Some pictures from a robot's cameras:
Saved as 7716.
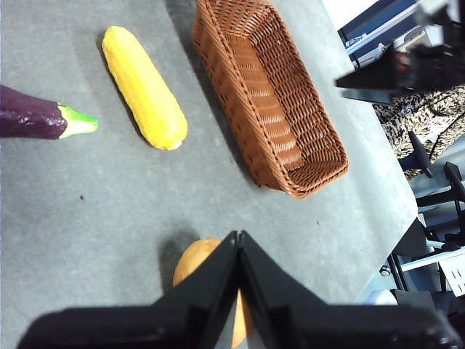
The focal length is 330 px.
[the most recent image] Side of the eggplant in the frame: left.
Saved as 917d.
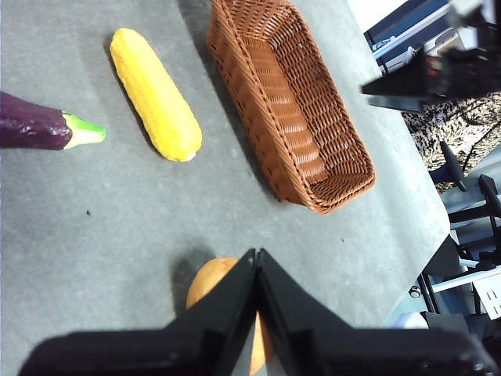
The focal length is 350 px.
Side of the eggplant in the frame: left.
